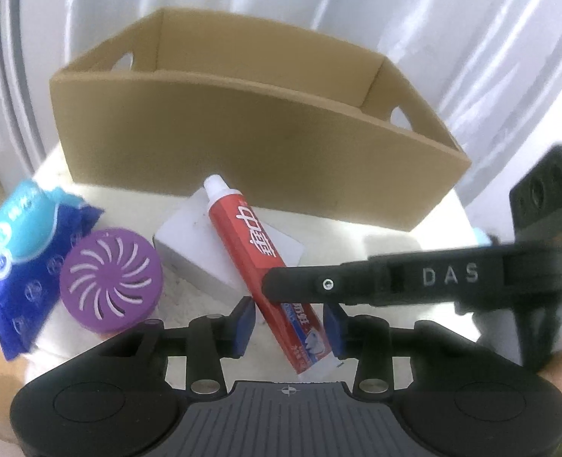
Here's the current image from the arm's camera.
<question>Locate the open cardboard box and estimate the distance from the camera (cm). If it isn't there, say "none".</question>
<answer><251, 147>, 21.6 cm</answer>
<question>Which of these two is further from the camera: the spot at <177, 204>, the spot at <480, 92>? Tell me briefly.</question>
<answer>The spot at <480, 92> is the farther one.</answer>
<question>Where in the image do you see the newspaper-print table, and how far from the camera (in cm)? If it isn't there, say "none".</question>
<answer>none</answer>
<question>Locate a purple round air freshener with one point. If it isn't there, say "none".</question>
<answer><111, 280></answer>
